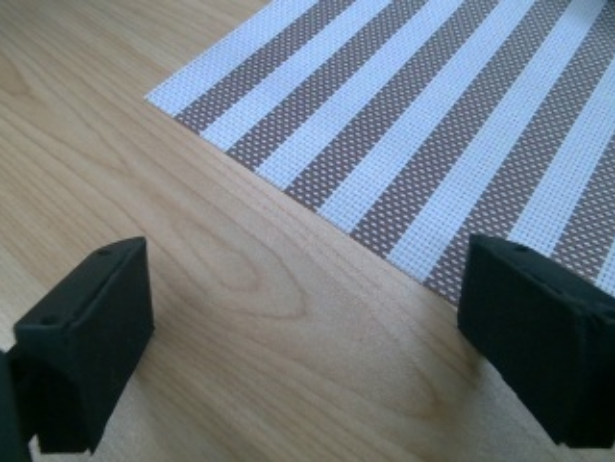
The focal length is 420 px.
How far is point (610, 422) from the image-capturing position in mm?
64

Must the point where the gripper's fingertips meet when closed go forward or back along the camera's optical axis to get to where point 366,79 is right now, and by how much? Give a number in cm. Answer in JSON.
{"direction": "forward", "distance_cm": 3.3}

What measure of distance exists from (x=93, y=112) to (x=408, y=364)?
12.0 cm

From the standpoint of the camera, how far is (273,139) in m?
0.13

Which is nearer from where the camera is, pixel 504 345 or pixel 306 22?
pixel 504 345

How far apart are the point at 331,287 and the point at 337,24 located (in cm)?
10.7

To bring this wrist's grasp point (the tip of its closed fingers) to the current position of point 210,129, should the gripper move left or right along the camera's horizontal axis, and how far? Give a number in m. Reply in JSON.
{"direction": "left", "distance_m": 0.029}

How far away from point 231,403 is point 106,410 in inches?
1.26

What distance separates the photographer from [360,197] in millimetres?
121

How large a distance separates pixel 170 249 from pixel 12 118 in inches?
2.94

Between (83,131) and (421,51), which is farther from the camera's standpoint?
(421,51)

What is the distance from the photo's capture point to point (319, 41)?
0.506 ft

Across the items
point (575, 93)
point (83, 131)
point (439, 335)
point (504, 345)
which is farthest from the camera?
point (575, 93)

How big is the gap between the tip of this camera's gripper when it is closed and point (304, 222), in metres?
0.009

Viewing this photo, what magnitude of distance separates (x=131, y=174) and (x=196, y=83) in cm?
4.2

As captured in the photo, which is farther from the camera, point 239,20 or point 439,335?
point 239,20

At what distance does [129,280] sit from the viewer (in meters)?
0.07

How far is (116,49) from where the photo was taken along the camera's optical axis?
0.479 ft

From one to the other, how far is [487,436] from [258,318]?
0.183 feet

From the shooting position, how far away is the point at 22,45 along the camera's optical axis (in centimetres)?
14.4

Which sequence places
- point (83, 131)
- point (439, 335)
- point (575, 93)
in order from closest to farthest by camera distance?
point (439, 335), point (83, 131), point (575, 93)

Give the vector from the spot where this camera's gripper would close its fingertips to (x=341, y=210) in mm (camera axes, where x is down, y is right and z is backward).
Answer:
(-12, 10, -5)

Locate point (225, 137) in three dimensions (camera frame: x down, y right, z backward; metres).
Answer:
(-0.029, -0.026, -0.129)

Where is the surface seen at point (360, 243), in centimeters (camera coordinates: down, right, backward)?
(0.3, 1.4, -11.4)

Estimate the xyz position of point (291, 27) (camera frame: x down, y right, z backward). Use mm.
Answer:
(-76, -6, -157)

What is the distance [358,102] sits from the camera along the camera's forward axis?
5.50 inches

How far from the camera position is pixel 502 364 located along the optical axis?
0.08m
